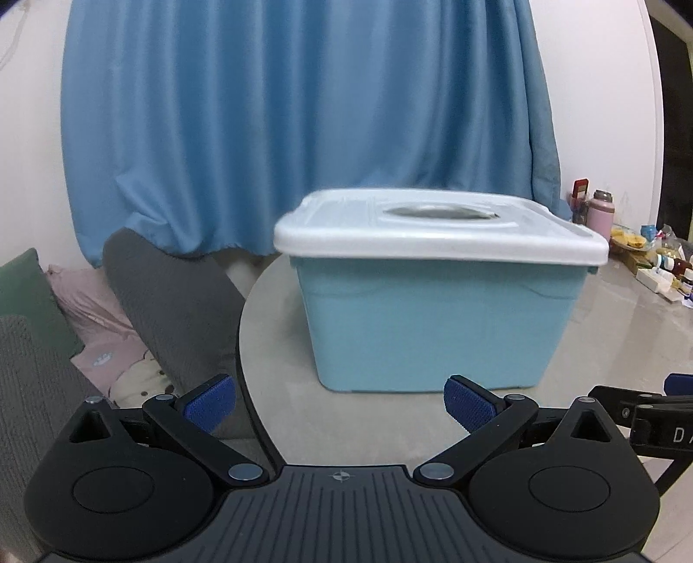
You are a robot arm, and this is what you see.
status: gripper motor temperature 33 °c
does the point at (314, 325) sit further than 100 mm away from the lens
Yes.

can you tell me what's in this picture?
a black gripper faces a light blue plastic bin with a white lid on a pale tabletop, with blue curtains behind it, cushions on the left and some small items on the right.

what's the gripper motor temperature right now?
the gripper motor is at 33 °c.

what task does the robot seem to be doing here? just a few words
approaching a lidded container

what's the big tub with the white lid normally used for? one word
storage

